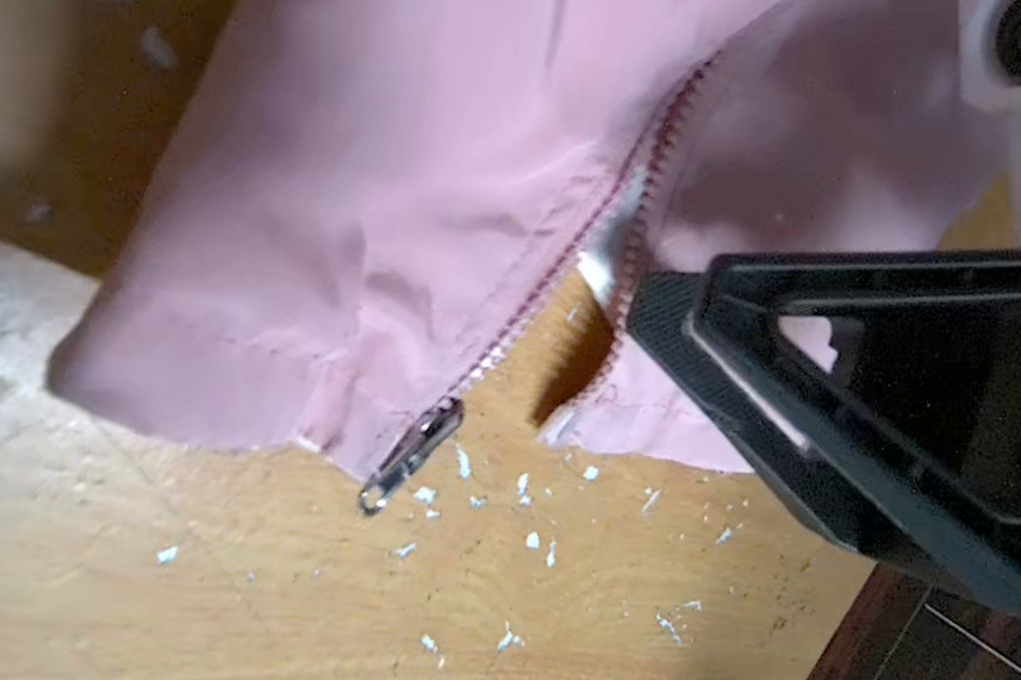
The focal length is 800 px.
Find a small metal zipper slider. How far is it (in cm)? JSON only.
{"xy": [440, 422], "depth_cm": 19.7}
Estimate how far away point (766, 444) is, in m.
0.195
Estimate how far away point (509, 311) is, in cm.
18.6
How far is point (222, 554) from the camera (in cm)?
17.9
